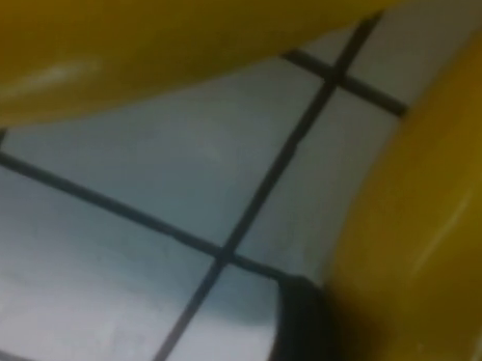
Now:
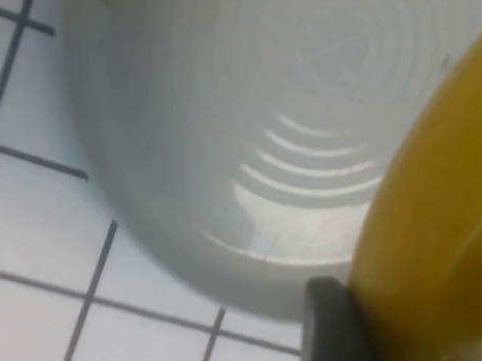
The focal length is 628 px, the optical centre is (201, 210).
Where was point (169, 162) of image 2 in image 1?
out of view
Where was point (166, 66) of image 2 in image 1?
out of view
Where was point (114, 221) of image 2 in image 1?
out of view
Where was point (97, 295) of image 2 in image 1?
out of view
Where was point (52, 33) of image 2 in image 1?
out of view
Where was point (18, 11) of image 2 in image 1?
out of view
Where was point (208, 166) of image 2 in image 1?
out of view
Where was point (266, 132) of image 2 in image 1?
out of view
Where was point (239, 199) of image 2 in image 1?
out of view
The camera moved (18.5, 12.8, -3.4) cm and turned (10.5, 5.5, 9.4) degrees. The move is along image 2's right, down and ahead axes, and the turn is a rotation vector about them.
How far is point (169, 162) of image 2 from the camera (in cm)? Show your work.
Same point in image 1: out of view, so can't triangulate
Depth by eye ~ 21.2 cm
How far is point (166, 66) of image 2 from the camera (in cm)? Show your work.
Same point in image 1: out of view, so can't triangulate
Depth by eye ~ 20.6 cm
